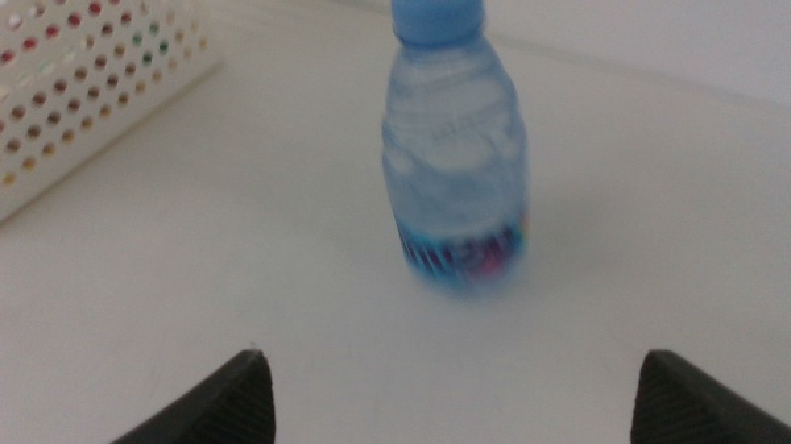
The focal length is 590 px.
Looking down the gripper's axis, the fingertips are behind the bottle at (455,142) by 13.8 centimetres.
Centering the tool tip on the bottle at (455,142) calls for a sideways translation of 0.7 centimetres right.
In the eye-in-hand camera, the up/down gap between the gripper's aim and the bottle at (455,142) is 2.6 centimetres up.
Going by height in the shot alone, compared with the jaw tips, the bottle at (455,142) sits higher.
